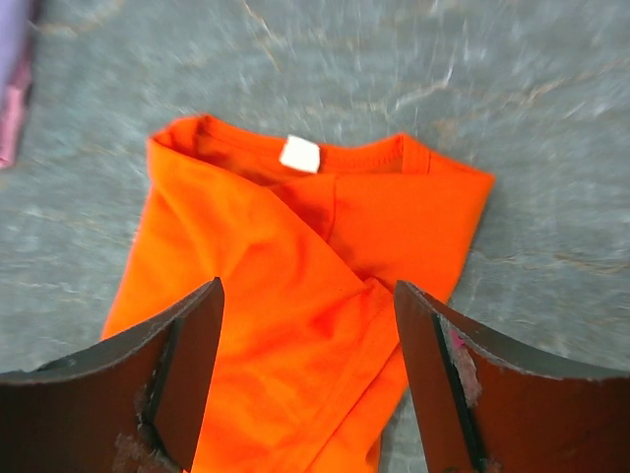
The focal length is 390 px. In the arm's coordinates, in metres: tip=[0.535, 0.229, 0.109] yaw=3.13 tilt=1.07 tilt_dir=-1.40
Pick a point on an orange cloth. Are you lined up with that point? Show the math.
Orange cloth: at (309, 251)
Where the gripper would land, going straight down: (344, 295)
Error right in the picture ≈ -0.019 m
Error up in the picture ≈ 0.025 m
Picture right, in the arm's axes = (cos(yaw), sin(yaw)) = (cos(3.13), sin(3.13)) = (-1.000, 0.012)
Picture up, in the arm's axes = (-sin(yaw), cos(yaw)) = (-0.012, -1.000)
Move = error right × picture right + error up × picture up = -0.019 × (-1.000, 0.012) + 0.025 × (-0.012, -1.000) = (0.019, -0.025) m
New position = tip + move = (0.535, 0.229) + (0.019, -0.025) = (0.554, 0.204) m
Length of the move = √(0.019² + (-0.025)²) = 0.031 m
Lined up (within 0.02 m)? 0.031 ≥ 0.02, so no
